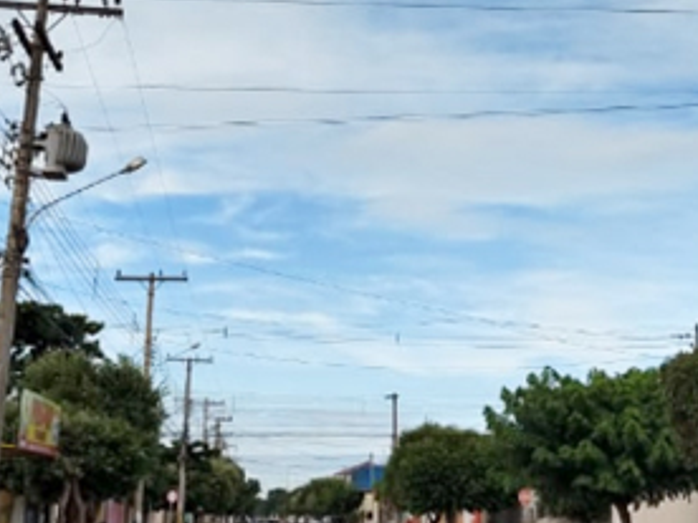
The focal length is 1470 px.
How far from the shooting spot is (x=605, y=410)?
41815mm

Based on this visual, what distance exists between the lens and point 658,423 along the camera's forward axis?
40.9m

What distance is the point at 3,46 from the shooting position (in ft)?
76.5

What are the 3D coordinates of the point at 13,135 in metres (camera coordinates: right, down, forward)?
(-5.51, -2.08, 24.01)

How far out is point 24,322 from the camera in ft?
261

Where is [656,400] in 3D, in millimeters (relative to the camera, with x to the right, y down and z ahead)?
(8560, 3843, 41391)

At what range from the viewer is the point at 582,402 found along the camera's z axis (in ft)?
137

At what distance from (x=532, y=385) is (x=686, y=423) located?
51.0 ft

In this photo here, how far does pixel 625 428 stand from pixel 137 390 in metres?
19.7

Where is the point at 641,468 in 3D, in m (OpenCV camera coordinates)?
(8.03, 5.67, 41.00)

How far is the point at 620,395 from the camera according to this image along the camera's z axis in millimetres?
42132

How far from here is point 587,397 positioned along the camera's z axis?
137ft

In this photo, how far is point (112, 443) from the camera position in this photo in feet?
133

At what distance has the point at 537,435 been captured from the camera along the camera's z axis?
42173 millimetres
